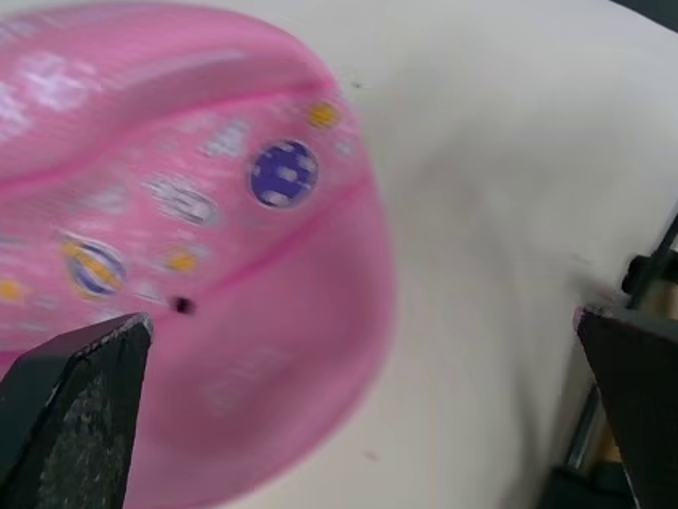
The spot at (x=87, y=309) lies at roughly 205 mm from the camera.
From the viewpoint of this photo, the spot at (x=643, y=384) is 86 mm away.
Measured from the camera, the spot at (x=122, y=56) is 188 mm away.
The image puts the spot at (x=646, y=456) at a depth of 85 mm.
Of the spot at (x=55, y=468) and the spot at (x=485, y=210), the one in front from the camera's view is the spot at (x=55, y=468).
The distance between the lens and the spot at (x=75, y=472) is 67 mm.
